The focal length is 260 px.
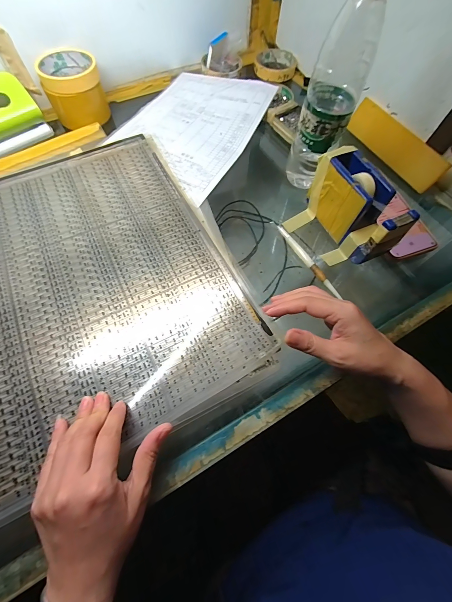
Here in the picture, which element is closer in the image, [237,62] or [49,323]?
[49,323]

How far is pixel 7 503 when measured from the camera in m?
0.242

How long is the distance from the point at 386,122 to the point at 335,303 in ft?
1.267

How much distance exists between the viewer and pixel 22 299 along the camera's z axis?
0.320 m

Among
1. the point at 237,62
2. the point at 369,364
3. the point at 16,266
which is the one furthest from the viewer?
the point at 237,62

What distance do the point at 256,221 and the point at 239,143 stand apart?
0.166 m

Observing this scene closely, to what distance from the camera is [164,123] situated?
478mm

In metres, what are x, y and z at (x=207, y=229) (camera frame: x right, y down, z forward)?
(-0.026, -0.101, 0.372)

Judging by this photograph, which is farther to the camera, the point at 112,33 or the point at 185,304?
the point at 112,33

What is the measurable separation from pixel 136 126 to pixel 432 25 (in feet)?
1.473

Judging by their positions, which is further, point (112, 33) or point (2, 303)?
point (112, 33)

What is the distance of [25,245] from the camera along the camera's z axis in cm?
35.4

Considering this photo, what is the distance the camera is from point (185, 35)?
20.23 inches

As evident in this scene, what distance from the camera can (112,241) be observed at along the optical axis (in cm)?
36.0

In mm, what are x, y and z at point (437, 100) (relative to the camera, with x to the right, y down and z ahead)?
(300, -285, 374)

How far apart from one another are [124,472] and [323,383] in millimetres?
218

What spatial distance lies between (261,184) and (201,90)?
455 millimetres

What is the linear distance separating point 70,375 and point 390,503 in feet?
1.574

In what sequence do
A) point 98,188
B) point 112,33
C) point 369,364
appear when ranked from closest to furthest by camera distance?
point 369,364 < point 98,188 < point 112,33

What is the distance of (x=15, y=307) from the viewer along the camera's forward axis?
1.038 ft

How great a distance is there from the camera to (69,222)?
37.3 centimetres

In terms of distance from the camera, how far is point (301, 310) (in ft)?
0.894

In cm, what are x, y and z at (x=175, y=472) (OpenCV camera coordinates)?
(-4.9, 16.7, 25.8)
